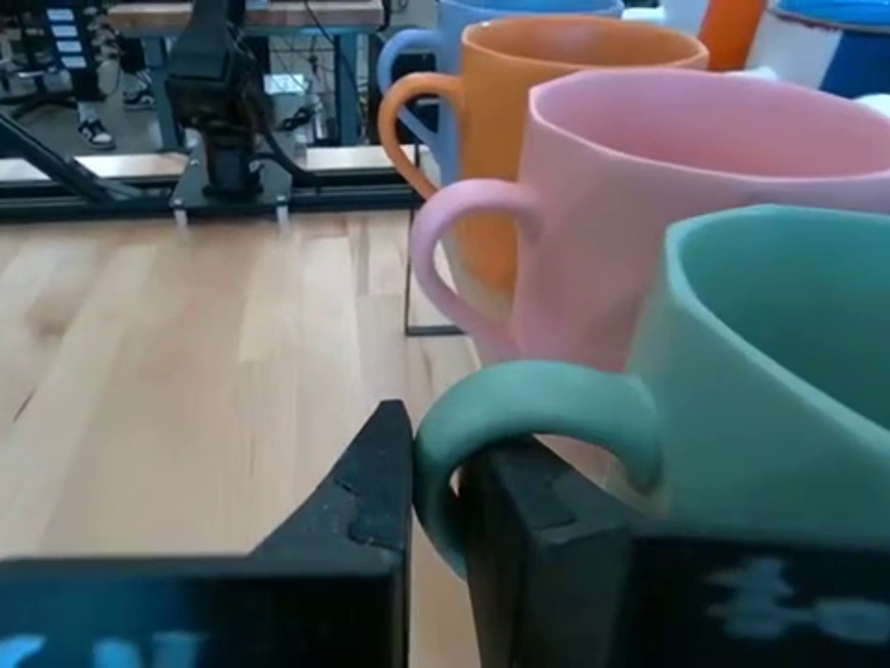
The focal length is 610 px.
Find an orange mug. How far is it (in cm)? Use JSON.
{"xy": [497, 64], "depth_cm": 21.0}
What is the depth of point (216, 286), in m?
0.541
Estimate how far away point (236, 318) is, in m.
0.501
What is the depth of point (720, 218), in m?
0.110
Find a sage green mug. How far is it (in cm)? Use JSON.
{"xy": [770, 420], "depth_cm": 7.4}
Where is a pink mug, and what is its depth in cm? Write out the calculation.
Position in the image: (662, 147)
Opposite edges: (440, 308), (811, 91)
Span in the image = √((811 - 440)² + (308 - 91)²) = 430 px
Real span ≈ 12.0 cm
Distance from the camera = focal length · real span / span in the image = 610 · 12.0 / 430 = 17.0 cm
